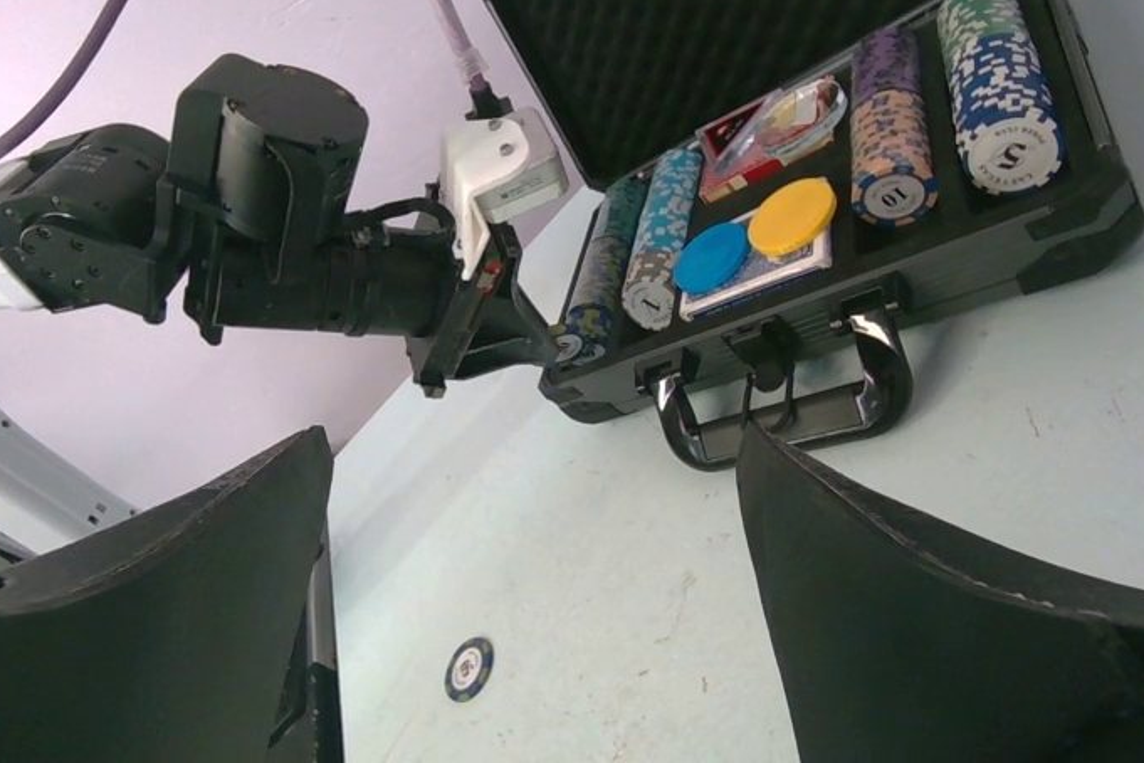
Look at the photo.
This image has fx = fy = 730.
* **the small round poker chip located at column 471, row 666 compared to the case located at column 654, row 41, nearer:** The small round poker chip.
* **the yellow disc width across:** 5.0 cm.
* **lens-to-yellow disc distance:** 39.2 cm.
